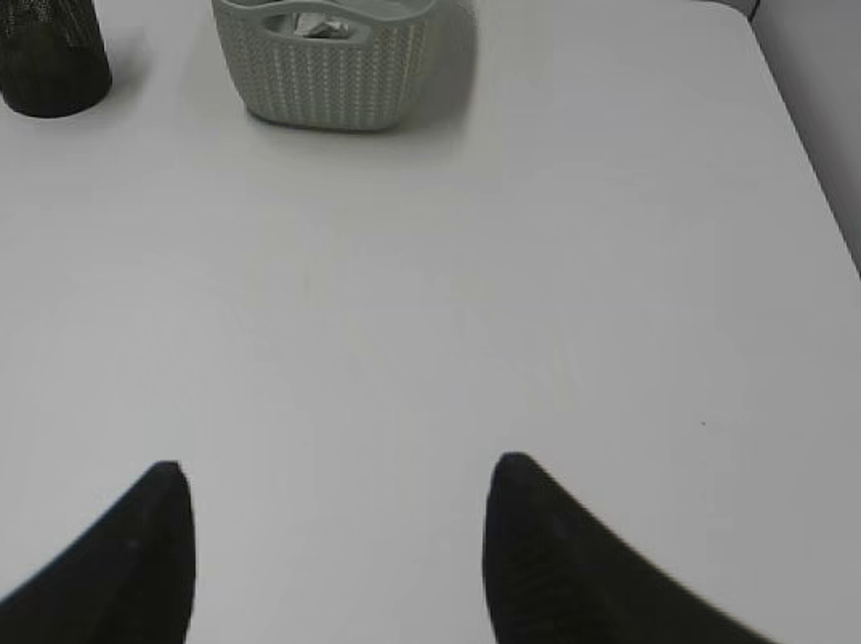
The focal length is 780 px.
<question>Find the depth of the basket at pixel x=356, y=84. In inches, please. Tell me briefly.</question>
<answer>About 19.5 in.</answer>
<question>The basket at pixel x=356, y=84 sits on which side of the fingers, left or right? Tell me briefly.</question>
<answer>Right, judging by the image.</answer>
